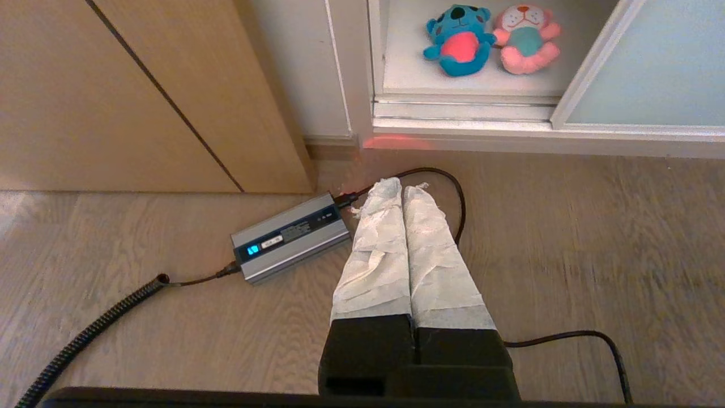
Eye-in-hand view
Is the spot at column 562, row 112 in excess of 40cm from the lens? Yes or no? yes
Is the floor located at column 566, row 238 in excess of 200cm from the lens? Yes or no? no
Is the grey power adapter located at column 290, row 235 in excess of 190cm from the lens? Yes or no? no
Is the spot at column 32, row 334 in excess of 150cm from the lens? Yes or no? no
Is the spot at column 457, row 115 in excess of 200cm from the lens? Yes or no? no
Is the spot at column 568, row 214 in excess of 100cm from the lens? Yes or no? no
